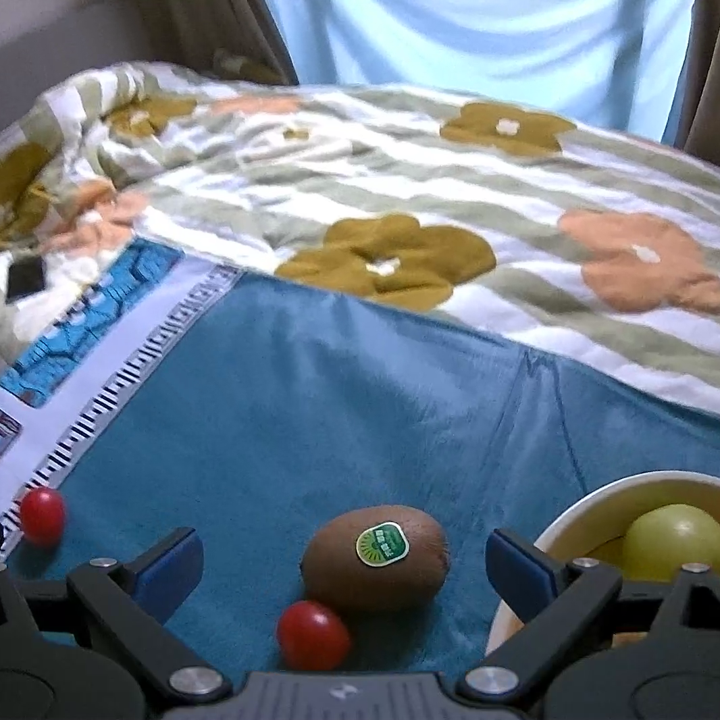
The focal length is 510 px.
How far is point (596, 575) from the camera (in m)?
0.086
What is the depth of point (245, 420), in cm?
29.7
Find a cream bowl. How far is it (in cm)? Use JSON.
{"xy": [693, 483], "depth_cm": 20.5}
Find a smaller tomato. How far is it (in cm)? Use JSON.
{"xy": [313, 635], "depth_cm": 19.7}
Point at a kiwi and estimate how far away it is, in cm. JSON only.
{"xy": [376, 558], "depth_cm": 20.3}
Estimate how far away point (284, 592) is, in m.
0.234
